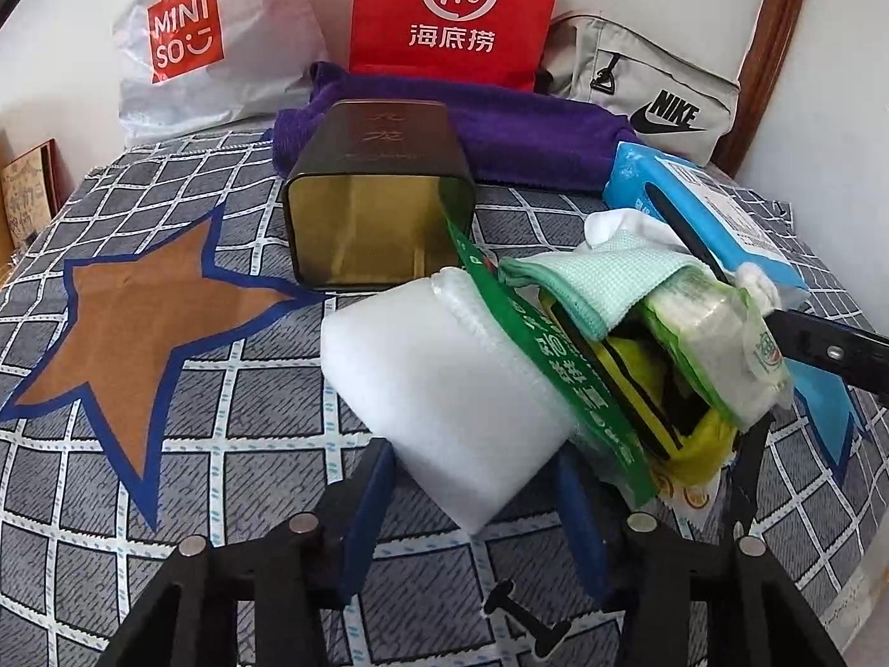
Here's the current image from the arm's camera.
(1) i wonder if the white foam block at (426, 368) is wider than 1 inch
Yes or no?
Solution: yes
(2) Depth reading at the white foam block at (426, 368) (inches)?
Solution: 4.4 inches
(3) Which is at less depth: the purple towel at (549, 147) or the grey Nike bag at (679, 107)?
Solution: the purple towel
